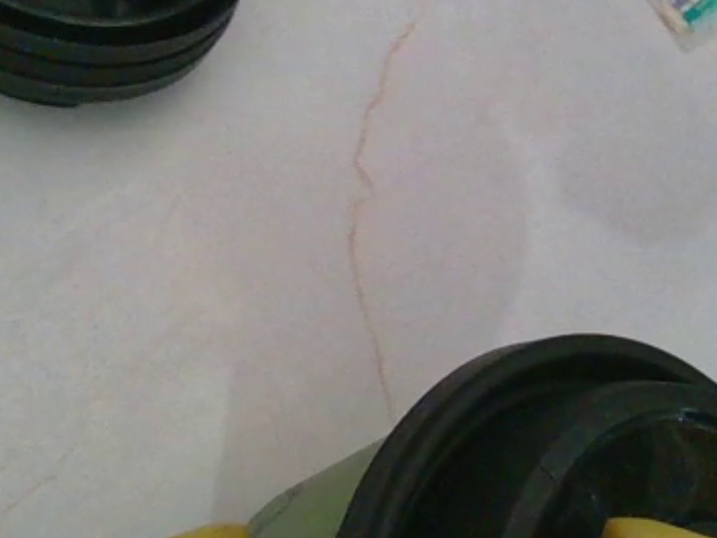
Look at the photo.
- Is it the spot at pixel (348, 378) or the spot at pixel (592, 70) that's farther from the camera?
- The spot at pixel (592, 70) is the farther one.
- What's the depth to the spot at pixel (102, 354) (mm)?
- The depth is 195 mm.
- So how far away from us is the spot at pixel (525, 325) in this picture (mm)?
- About 253 mm from the camera.
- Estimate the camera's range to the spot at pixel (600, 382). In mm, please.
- Approximately 120 mm.
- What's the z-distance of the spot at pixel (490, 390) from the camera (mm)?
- That's 108 mm.
